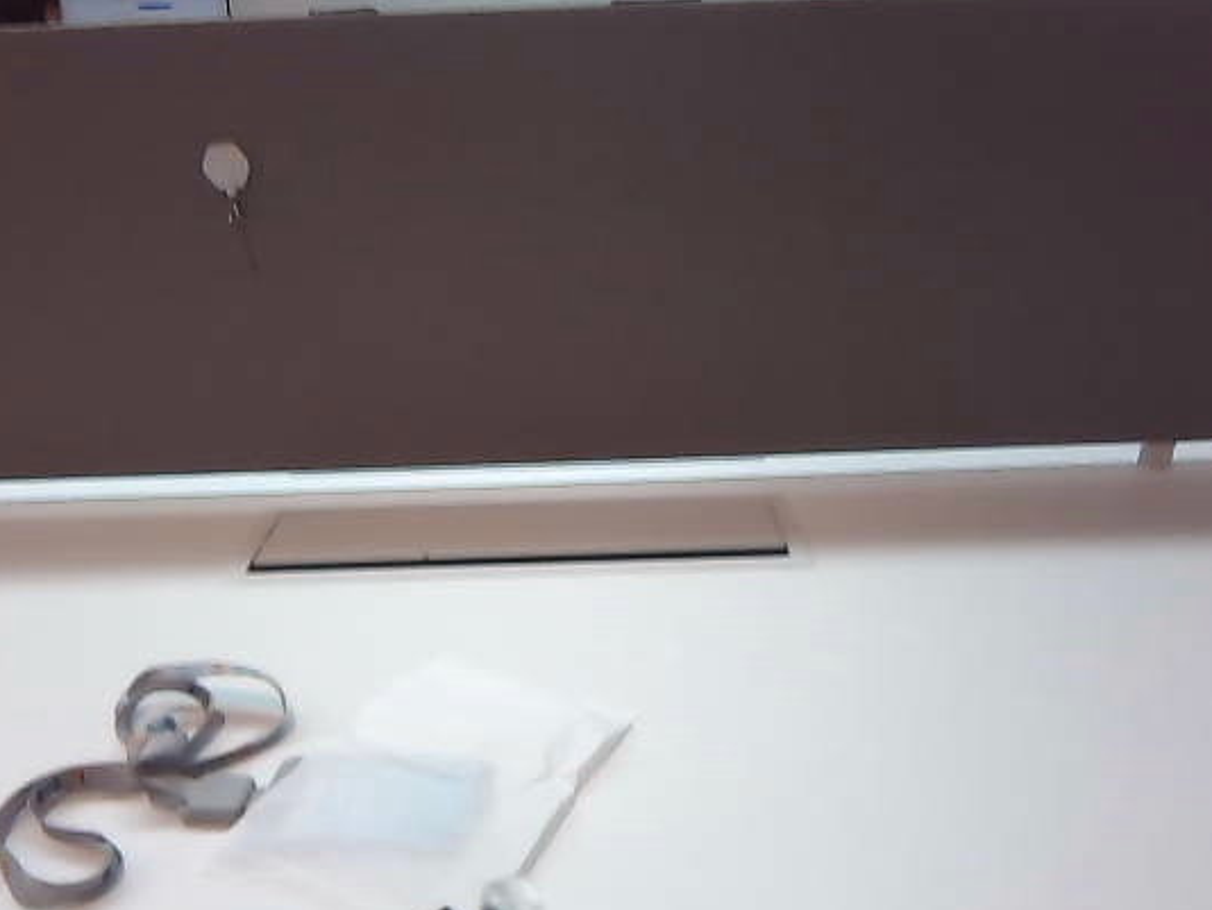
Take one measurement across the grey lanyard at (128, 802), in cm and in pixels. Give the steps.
Physical span ≈ 17.5 cm
Edge pixels: (21, 904), (263, 675)
Span in pixels = √((263 − 21)² + (904 − 675)²) = 333 px
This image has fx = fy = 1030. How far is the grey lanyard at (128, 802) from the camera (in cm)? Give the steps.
Depth = focal length × physical span ÷ span in pixels = 1030 × 17.5 ÷ 333 = 54.1 cm
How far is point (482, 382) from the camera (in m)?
0.777
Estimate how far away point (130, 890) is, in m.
0.447
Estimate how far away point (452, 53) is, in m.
0.676
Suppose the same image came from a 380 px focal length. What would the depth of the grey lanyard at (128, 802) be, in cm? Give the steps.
Depth = focal length × physical span ÷ span in pixels = 380 × 17.5 ÷ 333 = 20.0 cm
